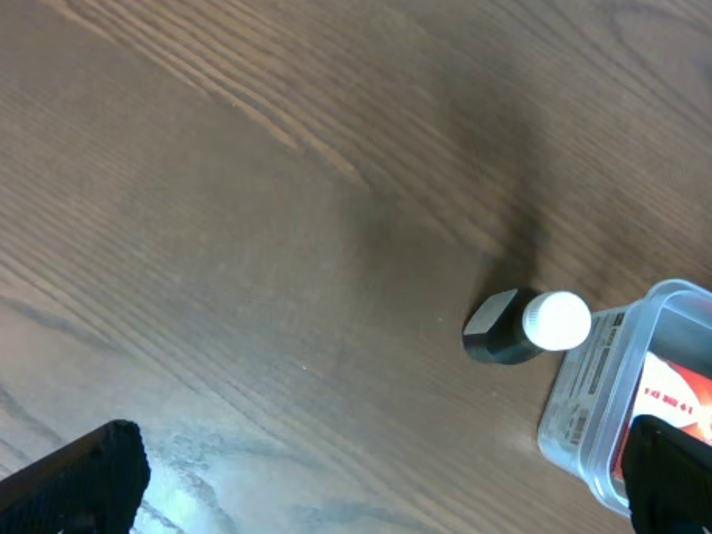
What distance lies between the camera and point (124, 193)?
35.6 centimetres

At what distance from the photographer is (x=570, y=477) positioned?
353 mm

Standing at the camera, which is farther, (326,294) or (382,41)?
(382,41)

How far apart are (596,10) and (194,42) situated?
1.090 ft

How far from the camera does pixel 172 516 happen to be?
326 mm

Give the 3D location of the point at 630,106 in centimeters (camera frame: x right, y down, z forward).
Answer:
(22.8, -13.3, 40.6)

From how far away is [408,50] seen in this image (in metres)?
0.396

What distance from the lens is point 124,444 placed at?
0.298 feet

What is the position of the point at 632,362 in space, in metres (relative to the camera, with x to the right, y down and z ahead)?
(0.155, 0.054, 0.276)

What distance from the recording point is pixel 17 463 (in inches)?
12.70

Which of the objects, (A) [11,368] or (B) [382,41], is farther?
(B) [382,41]

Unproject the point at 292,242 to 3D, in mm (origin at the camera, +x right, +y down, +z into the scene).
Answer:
(-45, -17, 362)

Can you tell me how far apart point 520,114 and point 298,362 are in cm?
25.7

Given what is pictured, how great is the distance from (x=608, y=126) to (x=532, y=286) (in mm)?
151

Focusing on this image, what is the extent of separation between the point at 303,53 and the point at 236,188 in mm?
119

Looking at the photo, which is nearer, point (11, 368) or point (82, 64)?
point (11, 368)

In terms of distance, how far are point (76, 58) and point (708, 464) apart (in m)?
0.431

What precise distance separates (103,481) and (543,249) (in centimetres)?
35.1

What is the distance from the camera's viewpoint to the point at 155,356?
34.1cm

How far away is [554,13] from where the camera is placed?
41.4 cm

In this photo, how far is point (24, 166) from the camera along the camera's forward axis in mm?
353
